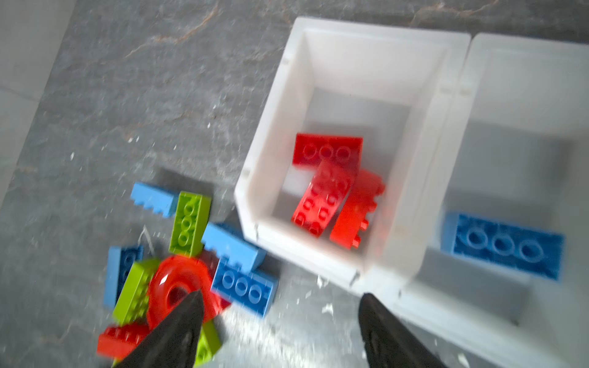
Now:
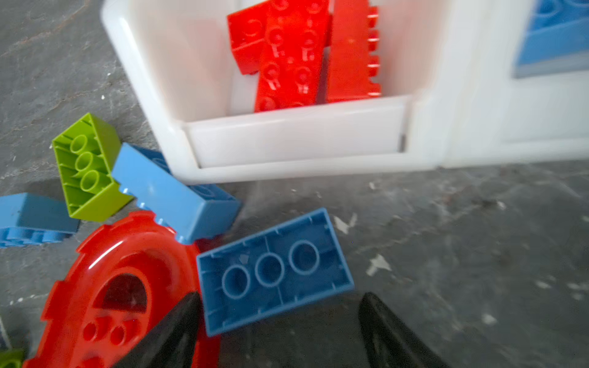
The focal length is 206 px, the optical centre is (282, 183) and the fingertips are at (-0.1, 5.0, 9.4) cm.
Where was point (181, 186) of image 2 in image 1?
[247, 243]
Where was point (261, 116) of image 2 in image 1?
[292, 235]
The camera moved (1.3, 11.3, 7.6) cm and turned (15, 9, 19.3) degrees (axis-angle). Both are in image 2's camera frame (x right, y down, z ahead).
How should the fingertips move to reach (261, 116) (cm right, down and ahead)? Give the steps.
In image 1: (292, 235)
Lens distortion: small
Without the rotation = (292, 235) rotated by (-15, -9, -19.3) degrees = (287, 295)
Disparity in y = 295 - 116 = 179 px
Pixels from centre = 295 - 183 = 112 px
Depth = (focal length * move down - pixels from centre * move ahead) / disparity = (206 * 11.3 - 112 * 7.6) / 179 = (2327.8 - 851.2) / 179 = 1476.6 / 179 = 8.2 cm
Right of the camera ~ -0.9 cm
Down from the camera ~ -2.5 cm
Offset = (right, down, depth) - fingertips = (-0.9, -2.5, 8.2) - (-0.1, 5.0, 9.4) = (-0.8, -7.5, -1.2) cm
Is that point where the fingertips would close? no
